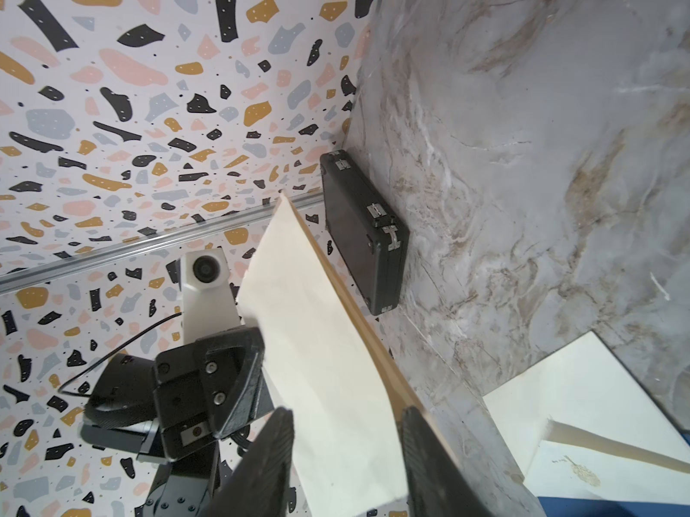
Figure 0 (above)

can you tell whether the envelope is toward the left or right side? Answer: Right
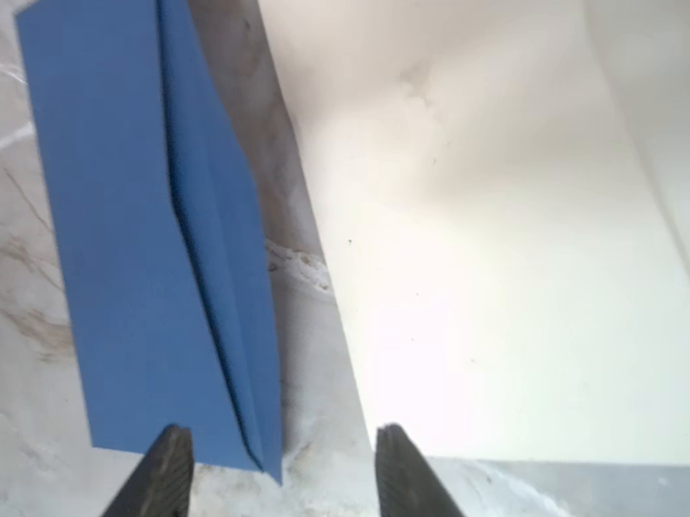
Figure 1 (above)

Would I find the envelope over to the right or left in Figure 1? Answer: Left
